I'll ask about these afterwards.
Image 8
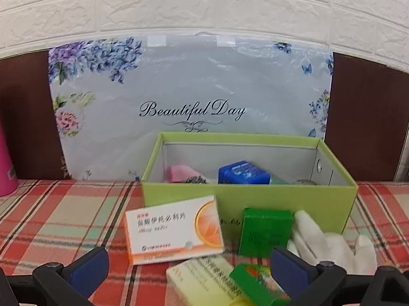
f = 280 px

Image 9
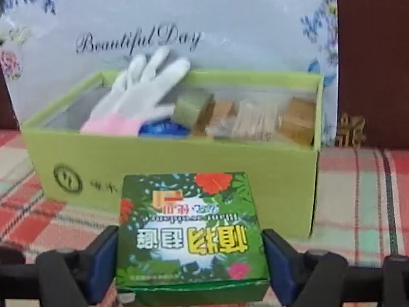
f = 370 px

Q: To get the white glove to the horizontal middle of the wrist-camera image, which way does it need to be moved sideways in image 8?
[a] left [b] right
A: [a]
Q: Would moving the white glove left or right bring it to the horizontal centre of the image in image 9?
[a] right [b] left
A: [a]
